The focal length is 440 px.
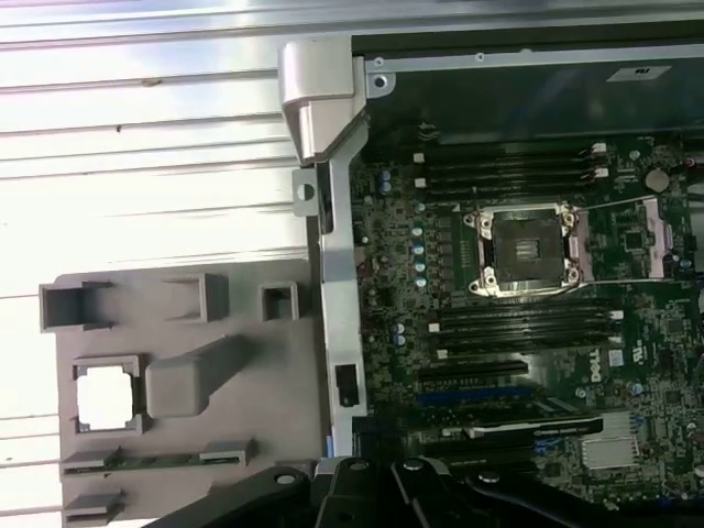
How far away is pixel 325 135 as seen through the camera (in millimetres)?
212

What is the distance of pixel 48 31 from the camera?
1.234ft

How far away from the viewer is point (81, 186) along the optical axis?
0.373m

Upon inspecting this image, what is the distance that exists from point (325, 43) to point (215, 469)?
330 millimetres

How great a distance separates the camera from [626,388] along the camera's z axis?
360mm

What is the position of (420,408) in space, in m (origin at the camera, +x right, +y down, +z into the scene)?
(0.055, 0.111, 0.346)

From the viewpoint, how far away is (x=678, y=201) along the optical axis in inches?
14.45

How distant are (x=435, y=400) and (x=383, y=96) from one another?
0.240 meters

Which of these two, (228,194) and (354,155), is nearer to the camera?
(354,155)

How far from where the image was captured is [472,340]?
356 millimetres

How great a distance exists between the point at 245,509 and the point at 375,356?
267 millimetres

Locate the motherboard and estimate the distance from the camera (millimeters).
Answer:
(386, 242), 360 millimeters

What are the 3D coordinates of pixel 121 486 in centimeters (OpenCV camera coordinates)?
(-19.1, 18.0, 35.7)

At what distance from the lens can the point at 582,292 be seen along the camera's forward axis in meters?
0.362

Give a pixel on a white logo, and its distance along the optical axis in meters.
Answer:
(596, 366), 0.360 meters

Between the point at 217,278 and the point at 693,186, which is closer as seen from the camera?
the point at 217,278

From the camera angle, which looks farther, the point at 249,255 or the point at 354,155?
the point at 249,255

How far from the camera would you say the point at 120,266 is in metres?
0.371

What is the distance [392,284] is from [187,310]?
0.565 ft
